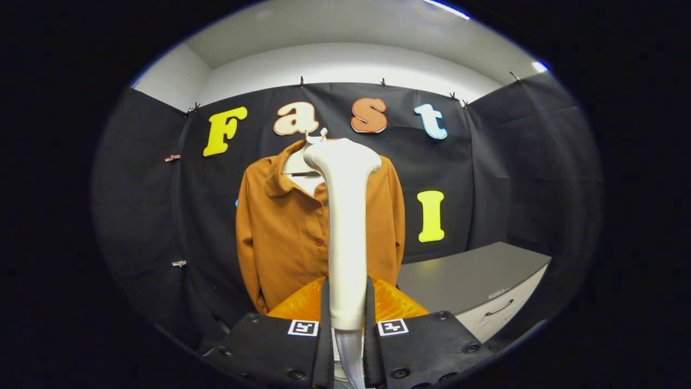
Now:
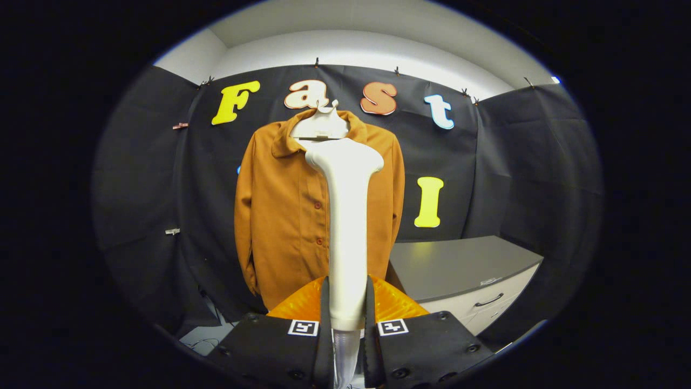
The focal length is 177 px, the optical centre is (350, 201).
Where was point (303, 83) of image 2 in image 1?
[291, 106]
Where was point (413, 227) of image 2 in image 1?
[417, 242]
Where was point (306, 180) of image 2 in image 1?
[304, 219]
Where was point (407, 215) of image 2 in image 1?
[410, 232]
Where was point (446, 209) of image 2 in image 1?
[449, 220]
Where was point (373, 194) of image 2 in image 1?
[374, 226]
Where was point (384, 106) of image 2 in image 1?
[375, 123]
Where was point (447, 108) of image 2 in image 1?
[438, 116]
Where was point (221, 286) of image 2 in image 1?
[233, 313]
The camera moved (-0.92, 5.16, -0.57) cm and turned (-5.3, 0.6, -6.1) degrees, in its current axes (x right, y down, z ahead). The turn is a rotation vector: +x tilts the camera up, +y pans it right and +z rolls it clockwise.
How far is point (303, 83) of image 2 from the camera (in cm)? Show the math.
Same point in image 1: (291, 106)
Lens distortion: too large to triangulate
Estimated depth ≈ 73.9 cm
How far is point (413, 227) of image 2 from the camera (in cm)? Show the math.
Same point in image 1: (417, 242)
Lens distortion: too large to triangulate
Estimated depth ≈ 92.1 cm
